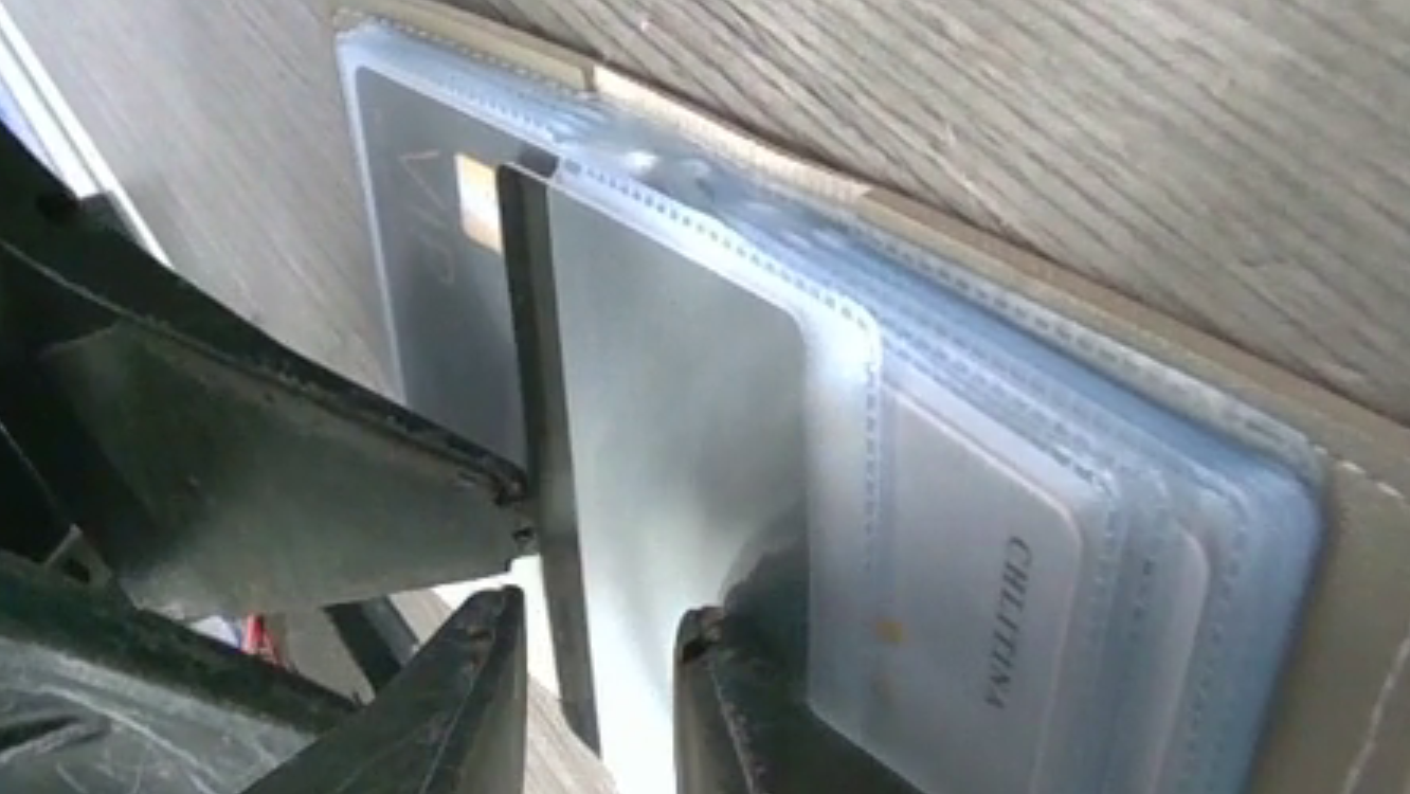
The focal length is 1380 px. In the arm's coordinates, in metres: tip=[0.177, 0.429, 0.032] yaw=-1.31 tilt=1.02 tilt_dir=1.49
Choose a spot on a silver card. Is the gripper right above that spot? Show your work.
Silver card: at (678, 414)
Going straight down, the gripper lands at: (763, 557)
Error right in the picture ≈ -0.003 m
Error up in the picture ≈ 0.021 m
Picture right, in the arm's axes = (cos(yaw), sin(yaw)) = (cos(-1.31), sin(-1.31)) = (0.258, -0.966)
Picture up, in the arm's axes = (-sin(yaw), cos(yaw)) = (0.966, 0.258)
Move = error right * picture right + error up * picture up = -0.003 * (0.258, -0.966) + 0.021 * (0.966, 0.258) = (0.020, 0.008) m
New position = tip + move = (0.177, 0.429) + (0.020, 0.008) = (0.197, 0.437) m
Distance to move = sqrt(0.020^2 + 0.008^2) = 0.022 m
Lined up (within 0.02 m)? 0.022 >= 0.02, so no
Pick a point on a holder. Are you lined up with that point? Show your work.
Holder: at (1392, 605)
Going straight down, the gripper lands at: (763, 557)
Error right in the picture ≈ 0.066 m
Error up in the picture ≈ 0.038 m (measured in the arm's xy plane; from this camera angle, the point appears below the landing spot)
Picture right, in the arm's axes = (cos(yaw), sin(yaw)) = (cos(-1.31), sin(-1.31)) = (0.258, -0.966)
Picture up, in the arm's axes = (-sin(yaw), cos(yaw)) = (0.966, 0.258)
Move = error right * picture right + error up * picture up = 0.066 * (0.258, -0.966) + 0.038 * (0.966, 0.258) = (0.054, -0.054) m
New position = tip + move = (0.177, 0.429) + (0.054, -0.054) = (0.231, 0.375) m
Distance to move = sqrt(0.054^2 + (-0.054)^2) = 0.076 m
Lined up (within 0.02 m)? 0.076 >= 0.02, so no
